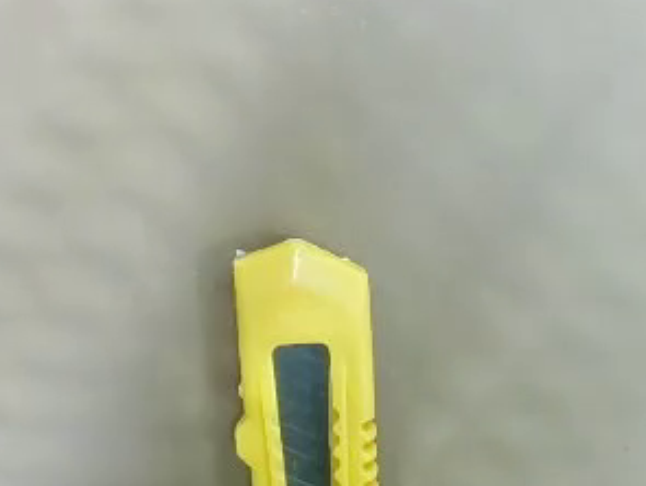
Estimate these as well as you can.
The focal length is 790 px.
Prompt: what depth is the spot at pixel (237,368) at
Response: It's about 14.1 cm away.

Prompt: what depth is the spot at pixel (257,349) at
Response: It's about 12.5 cm away.

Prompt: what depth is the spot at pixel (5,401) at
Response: It's about 13.9 cm away.

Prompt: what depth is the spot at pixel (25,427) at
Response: It's about 14.0 cm away.

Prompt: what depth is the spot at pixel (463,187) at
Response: It's about 13.7 cm away.

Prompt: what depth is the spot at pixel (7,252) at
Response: It's about 13.4 cm away.

